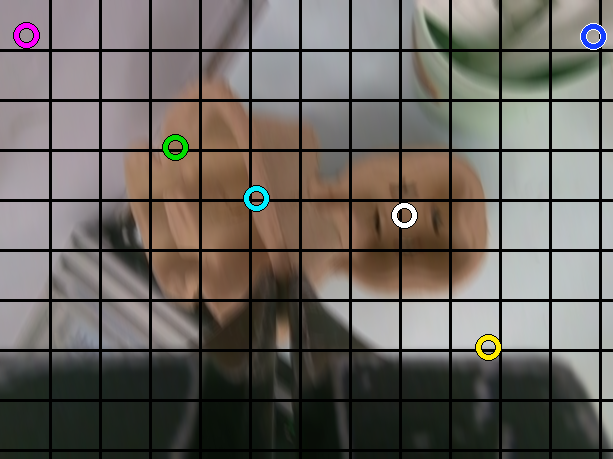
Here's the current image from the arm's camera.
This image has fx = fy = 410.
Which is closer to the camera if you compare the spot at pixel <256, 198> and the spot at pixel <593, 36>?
the spot at pixel <256, 198>
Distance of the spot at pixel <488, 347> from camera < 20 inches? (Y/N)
Y
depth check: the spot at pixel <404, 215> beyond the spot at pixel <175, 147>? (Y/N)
Y
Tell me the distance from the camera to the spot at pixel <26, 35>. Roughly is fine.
10 inches
